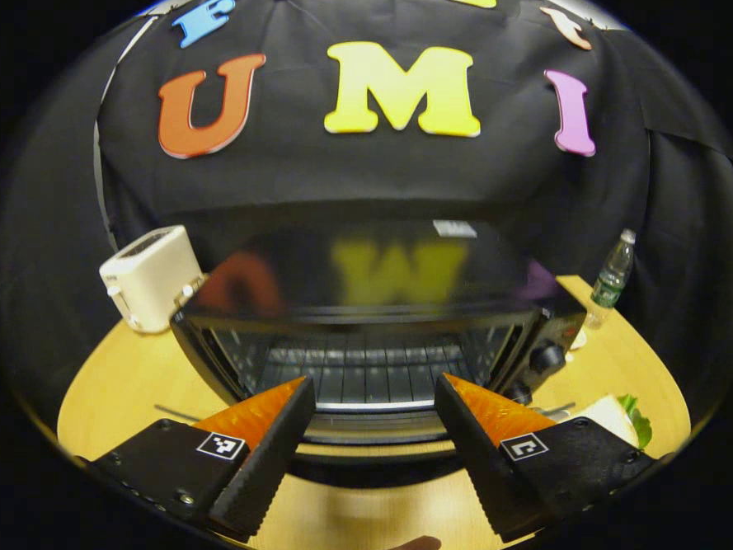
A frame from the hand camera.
Operator: Of the two, the spot at (398, 434) and the spot at (248, 284), which one is farther back?
a) the spot at (398, 434)
b) the spot at (248, 284)
Robot: a
Operator: How far does the spot at (256, 232) lie from the point of view of this shot?
a) 92 centimeters
b) 55 centimeters
Robot: b
Operator: What's the distance from my viewpoint to the spot at (373, 233)?
a) 28 centimeters
b) 53 centimeters
Robot: a
